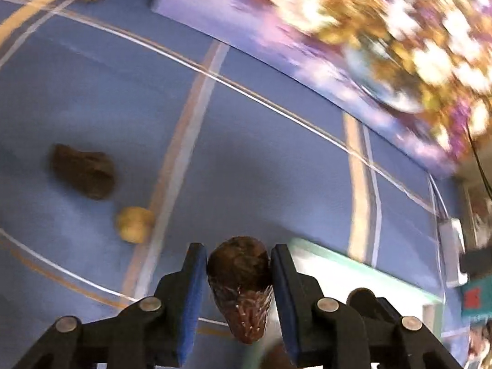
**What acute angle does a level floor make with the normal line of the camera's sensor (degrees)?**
55 degrees

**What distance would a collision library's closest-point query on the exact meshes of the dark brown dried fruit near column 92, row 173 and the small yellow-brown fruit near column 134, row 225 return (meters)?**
0.014 m

